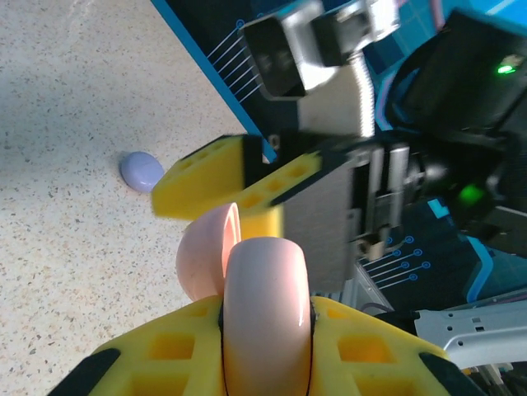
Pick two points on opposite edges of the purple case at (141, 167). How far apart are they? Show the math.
Actual size ≈ 4.5 cm
Edges: (128, 185), (151, 154)
Apparent size = √((151 − 128)² + (185 − 154)²) = 39 px
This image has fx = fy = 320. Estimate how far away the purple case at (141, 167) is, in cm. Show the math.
Depth = focal length × actual size ÷ apparent size = 320 × 4.5 ÷ 39 = 36.9 cm
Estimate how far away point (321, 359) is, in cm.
6.1
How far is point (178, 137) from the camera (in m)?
0.46
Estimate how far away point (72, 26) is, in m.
0.40
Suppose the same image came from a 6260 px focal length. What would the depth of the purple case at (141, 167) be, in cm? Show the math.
Depth = focal length × actual size ÷ apparent size = 6260 × 4.5 ÷ 39 = 722.3 cm
